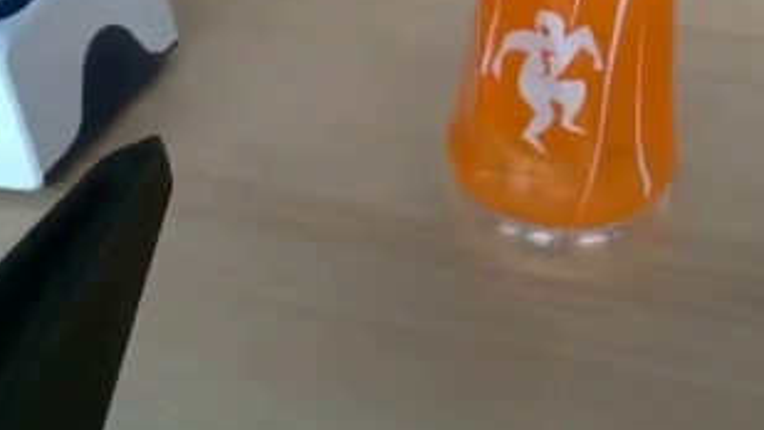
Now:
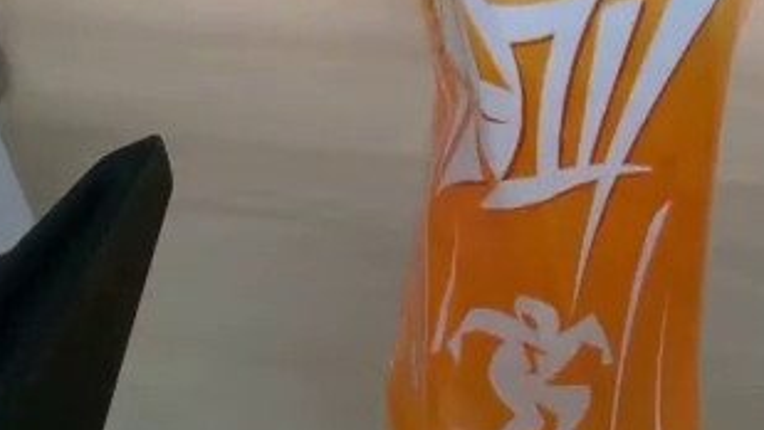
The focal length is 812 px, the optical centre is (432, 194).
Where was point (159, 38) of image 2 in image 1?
out of view
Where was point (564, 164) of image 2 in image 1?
out of view
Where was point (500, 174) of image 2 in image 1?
out of view
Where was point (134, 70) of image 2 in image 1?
out of view
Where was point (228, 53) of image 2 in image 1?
out of view
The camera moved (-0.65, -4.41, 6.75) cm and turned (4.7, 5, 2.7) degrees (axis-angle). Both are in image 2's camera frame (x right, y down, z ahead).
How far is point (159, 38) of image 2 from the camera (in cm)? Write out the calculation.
In image 1: out of view, so can't triangulate
Depth: about 44.4 cm
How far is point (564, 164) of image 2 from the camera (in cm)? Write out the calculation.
In image 1: out of view, so can't triangulate
Depth: about 11.0 cm
